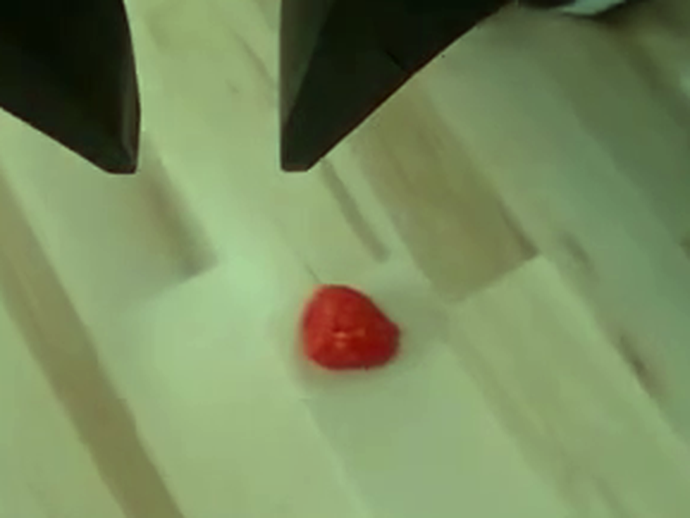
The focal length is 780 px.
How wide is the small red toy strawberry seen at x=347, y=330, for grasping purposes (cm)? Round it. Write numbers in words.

three centimetres

